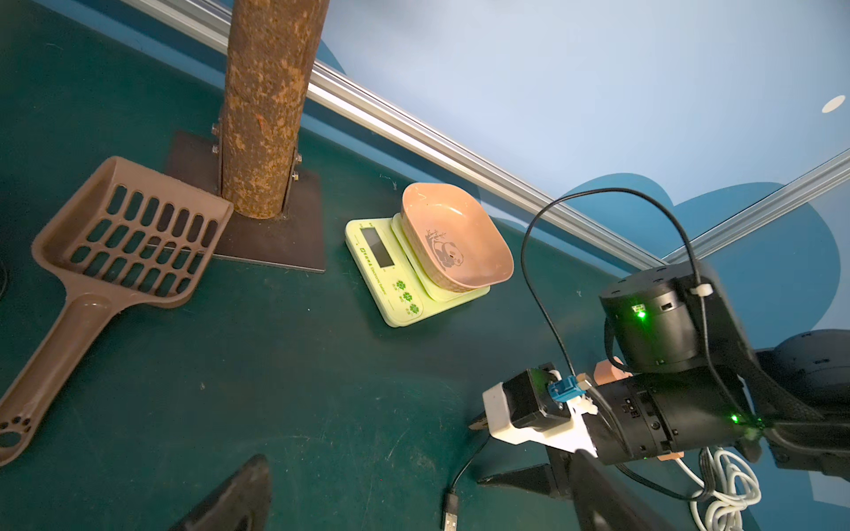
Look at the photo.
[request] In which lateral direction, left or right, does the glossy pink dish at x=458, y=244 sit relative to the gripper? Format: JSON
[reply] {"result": "right"}
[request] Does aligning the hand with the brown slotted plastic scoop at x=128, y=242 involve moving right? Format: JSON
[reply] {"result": false}
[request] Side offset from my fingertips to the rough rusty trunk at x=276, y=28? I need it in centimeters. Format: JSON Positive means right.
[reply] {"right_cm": -8.8}
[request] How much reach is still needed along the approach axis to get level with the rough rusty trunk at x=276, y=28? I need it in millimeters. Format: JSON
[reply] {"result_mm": 166}
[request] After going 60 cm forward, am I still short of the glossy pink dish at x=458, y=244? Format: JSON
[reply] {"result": false}
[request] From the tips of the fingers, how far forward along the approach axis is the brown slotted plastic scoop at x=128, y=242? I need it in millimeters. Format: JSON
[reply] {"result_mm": 151}
